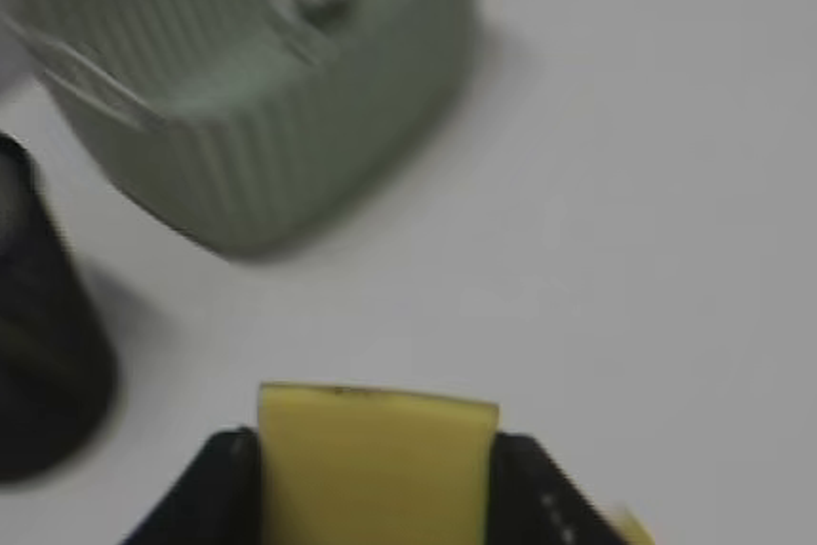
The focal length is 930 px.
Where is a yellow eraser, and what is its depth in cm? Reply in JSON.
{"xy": [378, 475], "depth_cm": 10.9}
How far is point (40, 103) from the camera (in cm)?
48.0
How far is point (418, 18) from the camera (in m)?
0.424
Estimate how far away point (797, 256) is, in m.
0.373
